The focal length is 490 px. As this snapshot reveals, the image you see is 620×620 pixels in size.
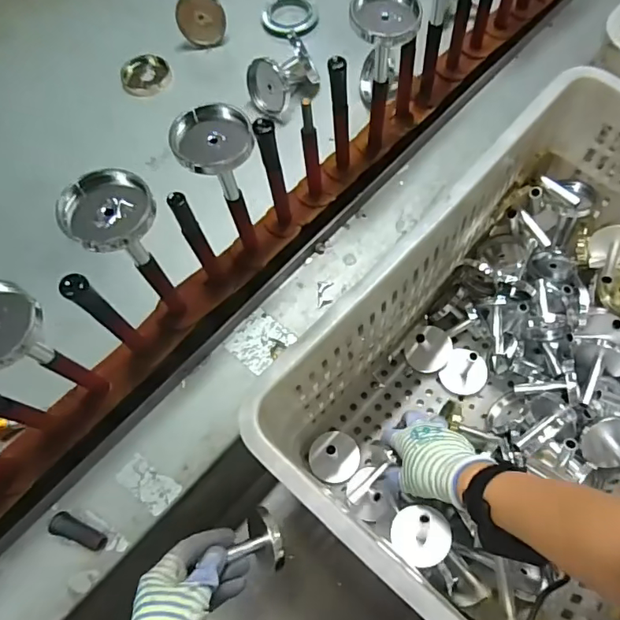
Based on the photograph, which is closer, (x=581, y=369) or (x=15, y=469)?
(x=15, y=469)

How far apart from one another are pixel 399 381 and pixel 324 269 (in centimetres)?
20.8

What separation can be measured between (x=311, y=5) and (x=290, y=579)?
0.792 m

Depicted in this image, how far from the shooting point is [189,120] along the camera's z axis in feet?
1.411

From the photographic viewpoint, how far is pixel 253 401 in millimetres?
391

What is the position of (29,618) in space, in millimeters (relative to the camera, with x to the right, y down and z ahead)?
(-253, 282, 457)

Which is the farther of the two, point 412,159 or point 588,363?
point 412,159

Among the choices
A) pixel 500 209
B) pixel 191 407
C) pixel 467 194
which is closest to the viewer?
pixel 467 194

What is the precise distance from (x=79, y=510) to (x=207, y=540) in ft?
0.431

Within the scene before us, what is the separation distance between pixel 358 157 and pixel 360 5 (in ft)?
0.546

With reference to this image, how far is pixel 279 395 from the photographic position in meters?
0.417

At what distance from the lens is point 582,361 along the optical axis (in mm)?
558

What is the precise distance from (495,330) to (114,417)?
47.5 centimetres

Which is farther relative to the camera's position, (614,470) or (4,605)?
(614,470)

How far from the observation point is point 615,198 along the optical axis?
56.9 centimetres

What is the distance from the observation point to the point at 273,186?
0.519 meters

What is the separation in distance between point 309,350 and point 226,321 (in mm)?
161

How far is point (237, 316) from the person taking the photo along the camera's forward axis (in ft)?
1.805

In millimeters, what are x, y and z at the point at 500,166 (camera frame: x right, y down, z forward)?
(197, -147, 496)

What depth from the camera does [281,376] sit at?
400 millimetres

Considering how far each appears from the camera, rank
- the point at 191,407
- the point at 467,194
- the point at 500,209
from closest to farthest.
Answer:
the point at 467,194 < the point at 191,407 < the point at 500,209

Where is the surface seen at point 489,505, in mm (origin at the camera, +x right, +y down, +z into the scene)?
(156, 170, 399)

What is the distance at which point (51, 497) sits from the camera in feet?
1.610
